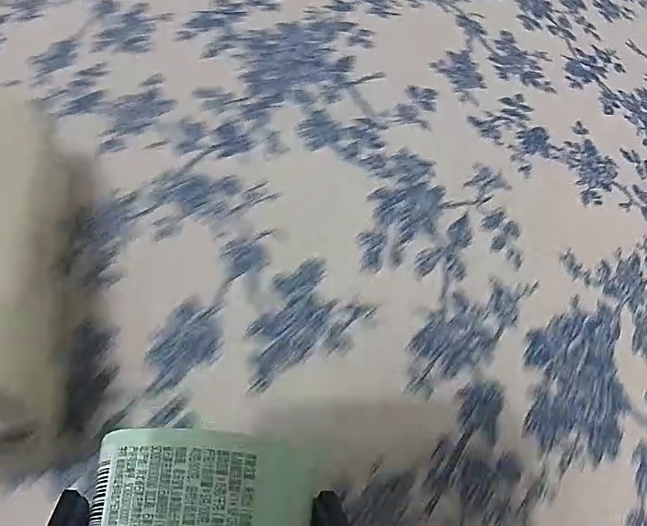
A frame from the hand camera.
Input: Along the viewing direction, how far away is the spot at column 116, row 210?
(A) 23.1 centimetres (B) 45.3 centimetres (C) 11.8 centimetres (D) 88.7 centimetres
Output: (A)
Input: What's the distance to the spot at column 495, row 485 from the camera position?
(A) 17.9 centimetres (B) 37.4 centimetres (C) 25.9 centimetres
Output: (A)
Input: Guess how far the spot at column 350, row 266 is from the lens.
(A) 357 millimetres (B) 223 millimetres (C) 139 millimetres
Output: (B)
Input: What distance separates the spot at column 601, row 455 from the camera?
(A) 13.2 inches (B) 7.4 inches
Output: (B)
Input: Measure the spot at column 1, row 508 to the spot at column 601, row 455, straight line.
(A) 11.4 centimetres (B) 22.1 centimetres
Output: (B)
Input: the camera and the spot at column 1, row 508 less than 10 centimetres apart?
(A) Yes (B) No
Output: (B)
